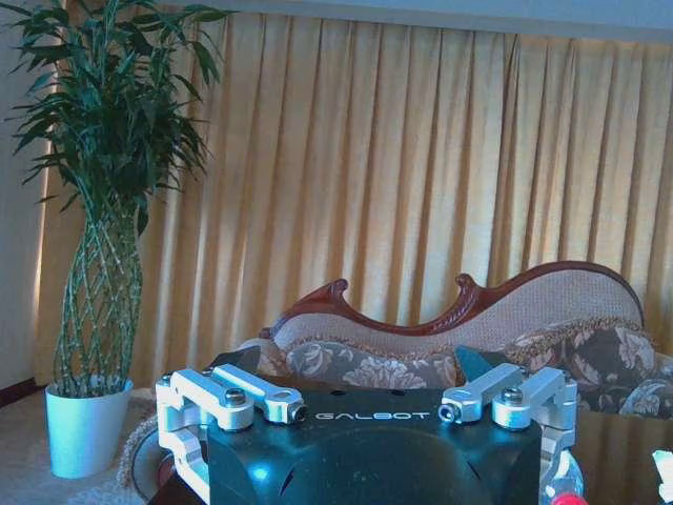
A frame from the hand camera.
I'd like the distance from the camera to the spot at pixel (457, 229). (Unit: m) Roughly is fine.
2.38 meters
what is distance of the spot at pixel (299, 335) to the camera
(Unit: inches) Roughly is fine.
70 inches
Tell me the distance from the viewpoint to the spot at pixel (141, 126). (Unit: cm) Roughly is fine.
172 centimeters
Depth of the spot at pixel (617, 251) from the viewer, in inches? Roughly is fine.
93 inches
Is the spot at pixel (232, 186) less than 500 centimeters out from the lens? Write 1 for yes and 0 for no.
1
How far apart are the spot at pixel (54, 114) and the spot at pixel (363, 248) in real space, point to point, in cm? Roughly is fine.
159 centimeters
